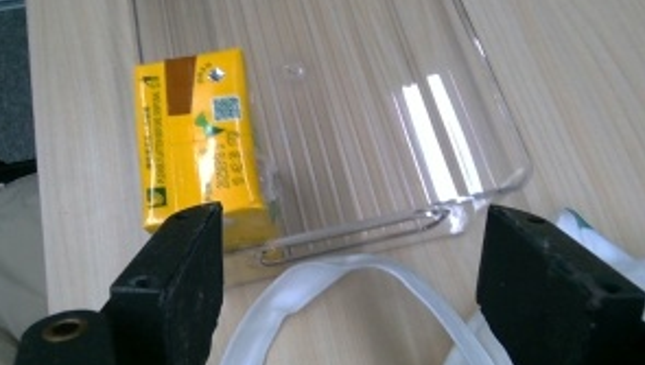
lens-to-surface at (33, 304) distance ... 13.2 inches.
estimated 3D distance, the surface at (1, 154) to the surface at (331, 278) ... 39.5 inches.
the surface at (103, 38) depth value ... 12.3 inches.
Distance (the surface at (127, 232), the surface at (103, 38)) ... 5.4 inches.
